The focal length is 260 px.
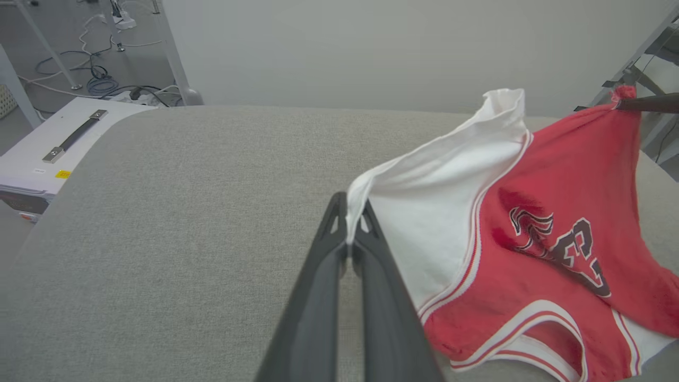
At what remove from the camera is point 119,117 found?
2.262ft

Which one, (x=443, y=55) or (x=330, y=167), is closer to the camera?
(x=330, y=167)

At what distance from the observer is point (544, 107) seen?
30.32 inches

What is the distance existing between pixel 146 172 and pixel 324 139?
0.25 metres

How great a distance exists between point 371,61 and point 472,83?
29.0cm

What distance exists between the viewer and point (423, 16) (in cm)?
56.2

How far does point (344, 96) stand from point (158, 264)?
58.5 cm

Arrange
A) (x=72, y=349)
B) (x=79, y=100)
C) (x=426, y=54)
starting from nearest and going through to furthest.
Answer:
1. (x=72, y=349)
2. (x=426, y=54)
3. (x=79, y=100)

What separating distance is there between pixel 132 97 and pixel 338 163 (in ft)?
3.38

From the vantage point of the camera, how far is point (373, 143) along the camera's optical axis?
412mm

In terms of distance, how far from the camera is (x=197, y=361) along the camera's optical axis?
21.7 centimetres

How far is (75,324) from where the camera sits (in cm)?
22.2

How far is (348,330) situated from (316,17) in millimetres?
591

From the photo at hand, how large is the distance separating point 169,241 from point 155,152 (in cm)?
15.6

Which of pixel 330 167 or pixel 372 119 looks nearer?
pixel 330 167

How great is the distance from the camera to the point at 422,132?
17.75 inches

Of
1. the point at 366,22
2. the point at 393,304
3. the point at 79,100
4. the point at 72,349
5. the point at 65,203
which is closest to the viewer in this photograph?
the point at 393,304

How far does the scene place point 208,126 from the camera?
40.9 centimetres

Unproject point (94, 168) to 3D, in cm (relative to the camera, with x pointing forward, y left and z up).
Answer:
(34.6, 33.8, 2.0)

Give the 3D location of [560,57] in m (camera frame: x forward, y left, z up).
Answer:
(0.647, -0.578, 0.326)

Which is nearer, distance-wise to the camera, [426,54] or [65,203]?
[65,203]

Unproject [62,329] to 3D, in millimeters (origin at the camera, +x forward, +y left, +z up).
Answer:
(218, 251, -134)

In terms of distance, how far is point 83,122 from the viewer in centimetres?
65.2
